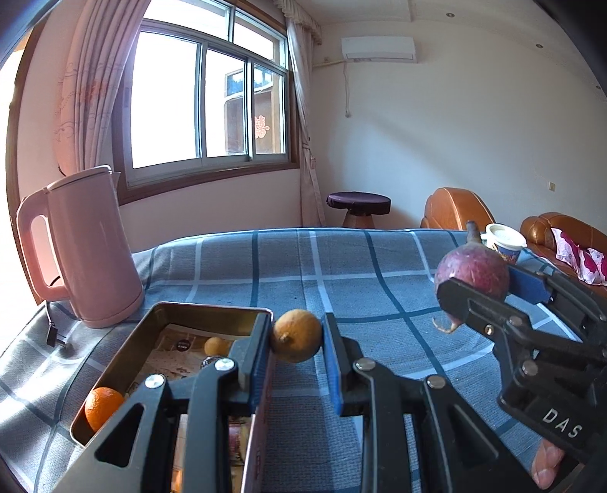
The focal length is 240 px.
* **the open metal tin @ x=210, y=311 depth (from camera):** 24 cm
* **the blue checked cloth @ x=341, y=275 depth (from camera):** 38 cm
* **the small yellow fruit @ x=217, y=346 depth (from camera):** 21 cm
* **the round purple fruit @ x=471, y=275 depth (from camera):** 10 cm
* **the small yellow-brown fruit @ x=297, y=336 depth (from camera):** 10 cm
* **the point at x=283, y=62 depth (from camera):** 186 cm
